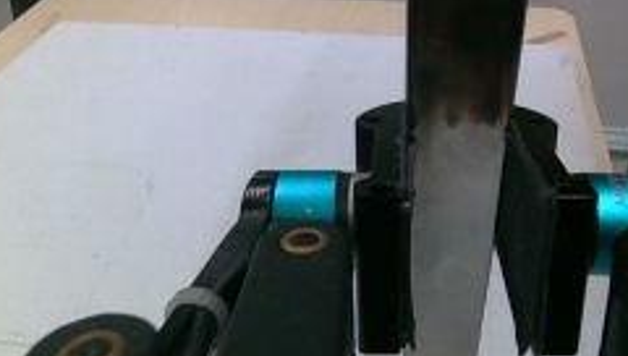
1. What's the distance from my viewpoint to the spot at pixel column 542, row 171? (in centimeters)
7.8 cm
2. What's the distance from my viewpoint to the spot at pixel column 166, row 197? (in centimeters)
40.2 cm
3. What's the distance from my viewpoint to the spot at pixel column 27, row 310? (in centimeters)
35.1 cm
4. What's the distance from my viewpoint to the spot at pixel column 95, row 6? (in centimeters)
64.6 cm
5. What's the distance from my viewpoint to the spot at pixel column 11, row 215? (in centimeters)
40.5 cm
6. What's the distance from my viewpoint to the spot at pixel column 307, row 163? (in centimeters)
40.9 cm
